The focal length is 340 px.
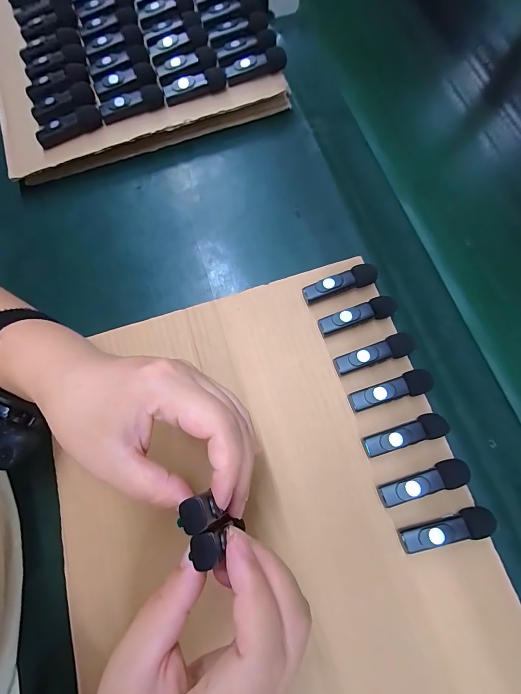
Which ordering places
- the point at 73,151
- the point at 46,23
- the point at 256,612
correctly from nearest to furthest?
the point at 256,612, the point at 73,151, the point at 46,23

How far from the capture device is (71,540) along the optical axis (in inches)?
9.99

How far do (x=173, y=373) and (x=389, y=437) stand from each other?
0.557 feet

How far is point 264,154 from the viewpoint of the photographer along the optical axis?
1.175 feet

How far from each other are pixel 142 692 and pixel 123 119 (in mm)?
434

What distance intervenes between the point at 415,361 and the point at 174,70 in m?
0.368

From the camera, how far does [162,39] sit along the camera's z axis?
1.159ft

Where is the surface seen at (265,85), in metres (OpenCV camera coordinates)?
(0.005, -0.268, 0.348)

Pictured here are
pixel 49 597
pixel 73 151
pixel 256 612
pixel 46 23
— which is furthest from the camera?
pixel 46 23

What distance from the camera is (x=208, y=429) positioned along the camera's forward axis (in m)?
0.162

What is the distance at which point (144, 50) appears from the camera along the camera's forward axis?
1.167 feet

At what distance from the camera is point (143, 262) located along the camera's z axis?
0.326 meters

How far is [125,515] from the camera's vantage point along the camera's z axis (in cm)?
26.3

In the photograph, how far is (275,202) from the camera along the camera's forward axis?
33.4 cm

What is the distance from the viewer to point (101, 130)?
0.341 m

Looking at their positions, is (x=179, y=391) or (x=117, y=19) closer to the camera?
(x=179, y=391)

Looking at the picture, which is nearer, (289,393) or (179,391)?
(179,391)

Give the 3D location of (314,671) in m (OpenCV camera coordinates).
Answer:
(0.036, 0.218, 0.228)

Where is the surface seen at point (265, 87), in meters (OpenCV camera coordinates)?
(0.005, -0.264, 0.346)

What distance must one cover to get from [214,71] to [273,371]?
1.004ft

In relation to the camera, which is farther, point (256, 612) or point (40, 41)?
point (40, 41)

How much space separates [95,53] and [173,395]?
41.0cm

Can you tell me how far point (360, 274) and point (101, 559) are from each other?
305mm
